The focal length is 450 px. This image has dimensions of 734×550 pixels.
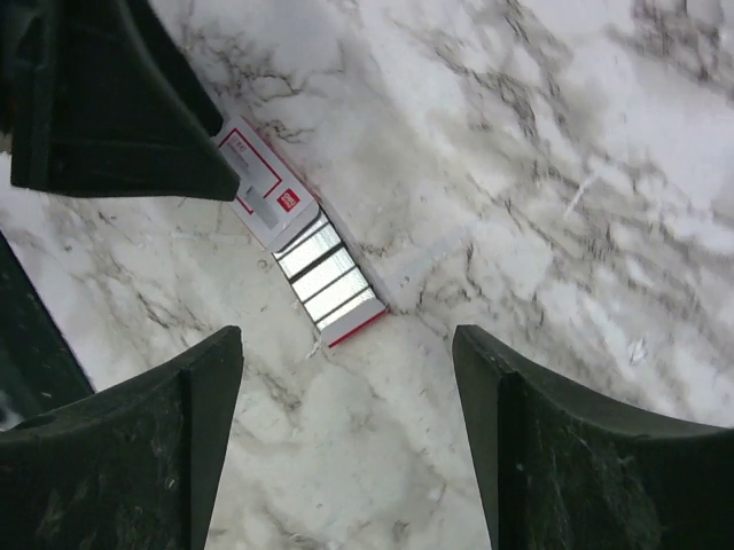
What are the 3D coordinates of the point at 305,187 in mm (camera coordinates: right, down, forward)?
(-35, -50, 251)

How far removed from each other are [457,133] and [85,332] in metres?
0.263

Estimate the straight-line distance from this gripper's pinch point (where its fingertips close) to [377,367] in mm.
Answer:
98

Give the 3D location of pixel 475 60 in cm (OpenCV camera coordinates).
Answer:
(5.4, -11.0, 22.7)

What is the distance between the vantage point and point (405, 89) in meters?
0.236

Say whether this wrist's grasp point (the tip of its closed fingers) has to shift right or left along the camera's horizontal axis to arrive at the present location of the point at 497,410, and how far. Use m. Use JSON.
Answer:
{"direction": "right", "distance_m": 0.036}

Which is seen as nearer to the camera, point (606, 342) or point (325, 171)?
point (606, 342)

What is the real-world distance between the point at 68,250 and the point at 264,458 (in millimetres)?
189

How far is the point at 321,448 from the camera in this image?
0.251m

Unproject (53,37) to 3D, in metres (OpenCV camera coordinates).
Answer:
(-0.099, -0.075, 0.140)

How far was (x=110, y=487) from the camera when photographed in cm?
6.9

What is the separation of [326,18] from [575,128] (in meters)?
0.145

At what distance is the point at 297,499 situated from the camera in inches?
10.03

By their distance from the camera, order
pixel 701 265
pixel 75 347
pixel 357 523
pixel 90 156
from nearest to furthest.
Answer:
pixel 90 156 → pixel 701 265 → pixel 357 523 → pixel 75 347

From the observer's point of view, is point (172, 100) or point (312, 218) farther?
point (312, 218)

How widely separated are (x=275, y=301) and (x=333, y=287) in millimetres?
36

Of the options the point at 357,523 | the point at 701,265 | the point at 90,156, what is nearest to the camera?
the point at 90,156

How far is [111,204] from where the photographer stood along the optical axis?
28.7 centimetres

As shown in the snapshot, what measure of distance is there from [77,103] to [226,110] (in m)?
0.111

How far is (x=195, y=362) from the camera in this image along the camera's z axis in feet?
0.351

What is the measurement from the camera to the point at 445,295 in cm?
23.2

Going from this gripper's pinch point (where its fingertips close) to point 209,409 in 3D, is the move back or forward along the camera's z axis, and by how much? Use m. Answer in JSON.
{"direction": "back", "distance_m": 0.036}

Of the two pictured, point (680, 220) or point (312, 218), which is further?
point (312, 218)

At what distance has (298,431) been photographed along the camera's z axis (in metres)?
0.254

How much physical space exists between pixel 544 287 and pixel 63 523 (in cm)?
20.5

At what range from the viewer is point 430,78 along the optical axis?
23.3cm

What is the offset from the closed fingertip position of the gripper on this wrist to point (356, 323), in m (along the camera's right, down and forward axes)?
(0.000, 0.007, 0.094)
